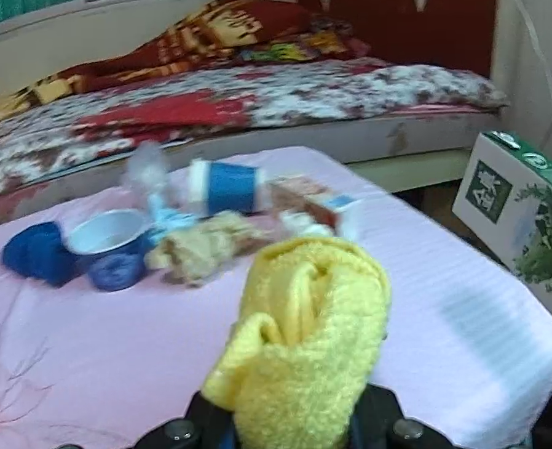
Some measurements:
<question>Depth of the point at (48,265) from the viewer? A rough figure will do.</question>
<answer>34 cm</answer>
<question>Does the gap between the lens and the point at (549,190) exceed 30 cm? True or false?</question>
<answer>false</answer>
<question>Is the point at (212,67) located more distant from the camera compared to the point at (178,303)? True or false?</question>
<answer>true</answer>
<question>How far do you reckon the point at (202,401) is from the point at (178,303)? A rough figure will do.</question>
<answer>25 cm</answer>
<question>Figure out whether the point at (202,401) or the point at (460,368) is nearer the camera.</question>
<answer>the point at (202,401)</answer>
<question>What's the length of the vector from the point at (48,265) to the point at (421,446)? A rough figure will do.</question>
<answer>38 cm</answer>
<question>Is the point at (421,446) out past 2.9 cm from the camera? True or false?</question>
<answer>true</answer>
